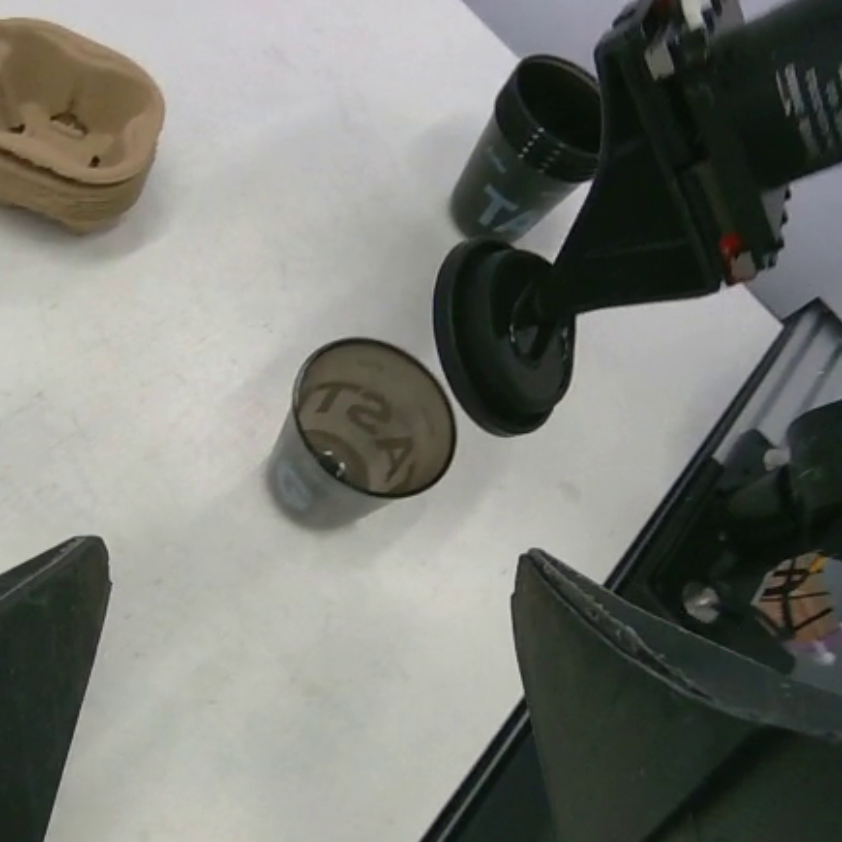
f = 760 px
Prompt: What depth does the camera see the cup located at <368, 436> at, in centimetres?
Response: 43.3 cm from the camera.

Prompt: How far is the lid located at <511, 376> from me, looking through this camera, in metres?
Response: 0.312 m or so.

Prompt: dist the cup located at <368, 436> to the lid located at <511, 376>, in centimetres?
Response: Approximately 13.4 cm.

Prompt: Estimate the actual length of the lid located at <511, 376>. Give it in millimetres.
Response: Around 83 mm, longest side.

